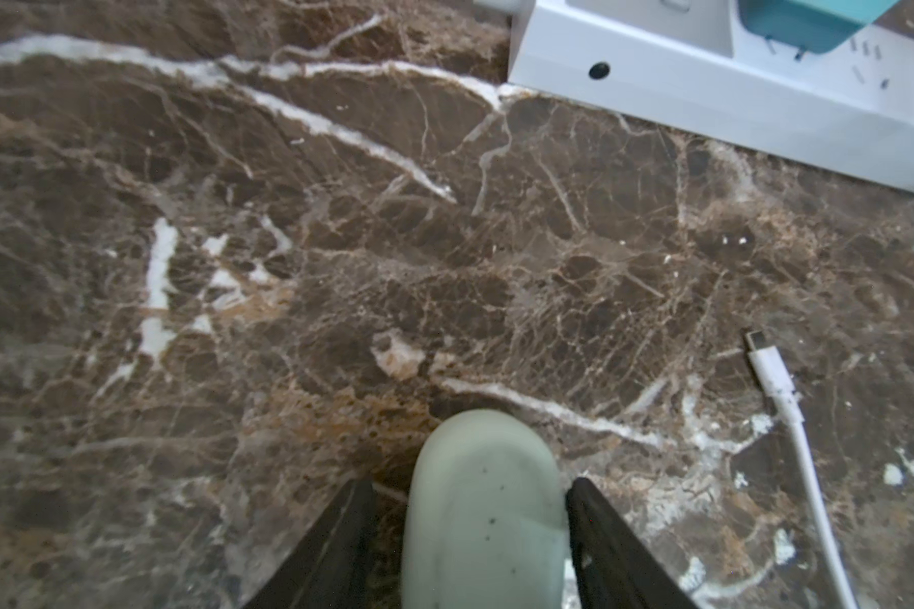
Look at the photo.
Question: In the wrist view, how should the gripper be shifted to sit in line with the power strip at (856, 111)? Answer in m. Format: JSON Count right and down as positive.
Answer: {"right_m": 0.151, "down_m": -0.091}

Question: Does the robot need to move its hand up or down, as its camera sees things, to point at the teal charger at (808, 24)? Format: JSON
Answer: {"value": "up"}

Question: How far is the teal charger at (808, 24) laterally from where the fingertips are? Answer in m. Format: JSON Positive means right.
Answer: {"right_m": 0.120}

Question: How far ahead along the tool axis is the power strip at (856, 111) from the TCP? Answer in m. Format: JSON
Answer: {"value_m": 0.088}

